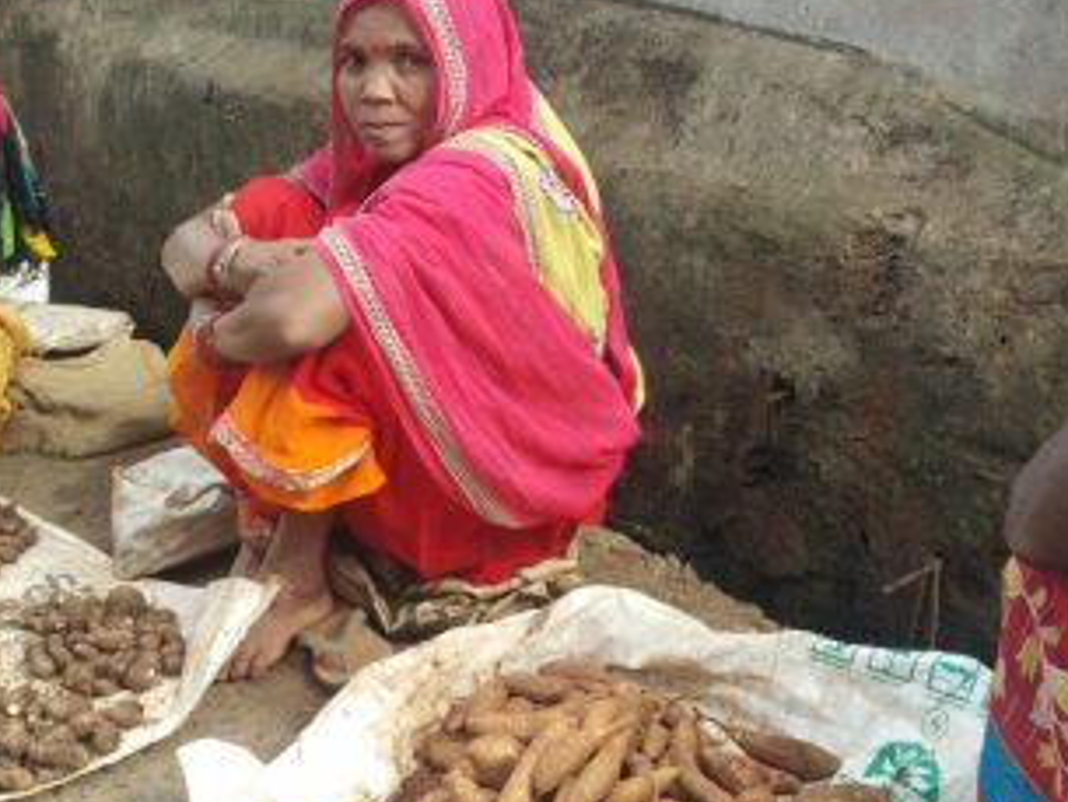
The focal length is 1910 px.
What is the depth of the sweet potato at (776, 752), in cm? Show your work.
Edge pixels: (726, 731), (839, 769)
Real span ≈ 19.4 cm
Span in pixels = √((839 - 726)² + (769 - 731)²) = 119 px
Depth = focal length × real span / span in pixels = 1910 × 19.4 / 119 = 311.4 cm
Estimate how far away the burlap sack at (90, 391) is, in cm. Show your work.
Edge pixels: (4, 434), (171, 401)
Real span ≈ 41.1 cm
Span in pixels = √((171 - 4)² + (434 - 401)²) = 170 px
Depth = focal length × real span / span in pixels = 1910 × 41.1 / 170 = 461.8 cm
